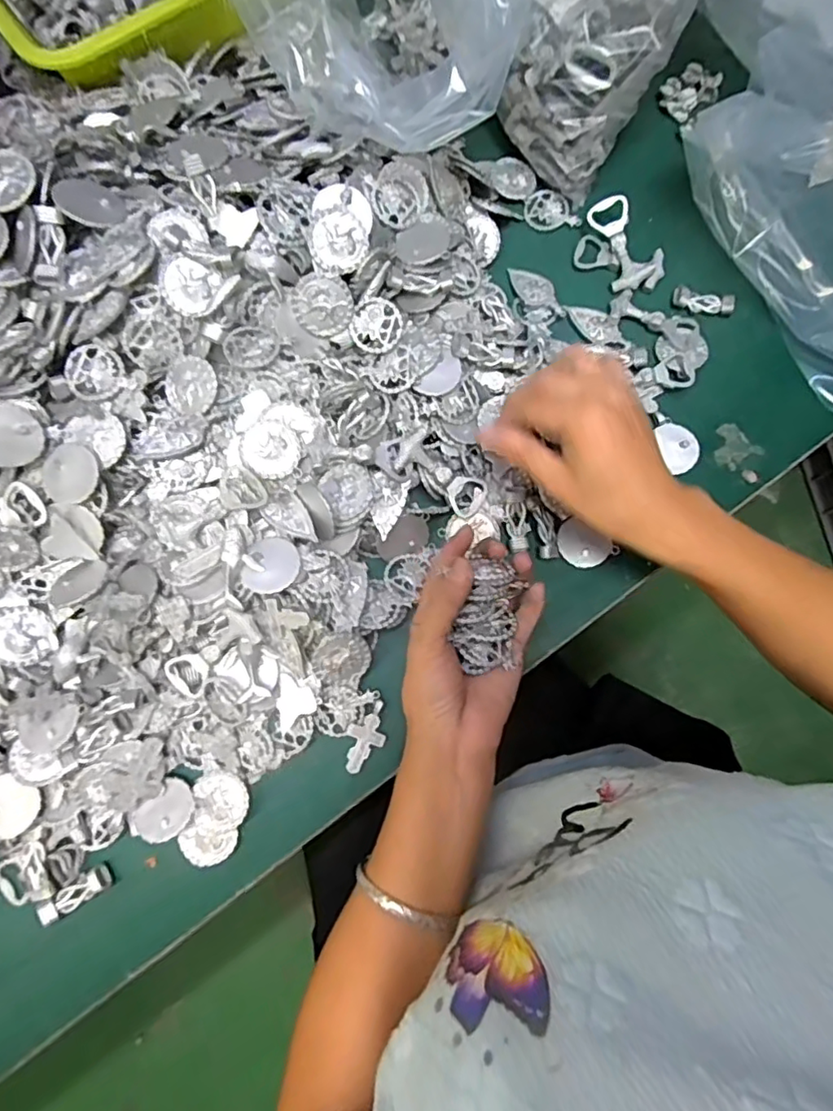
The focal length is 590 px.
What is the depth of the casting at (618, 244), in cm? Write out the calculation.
Opposite edges: (613, 194), (649, 290)
Physical span ≈ 7.7 cm
Apparent span = √((649 − 613)² + (290 − 194)²) = 103 px
Distance from the camera = focal length × physical span / apparent span = 590 × 7.7 / 103 = 44.1 cm
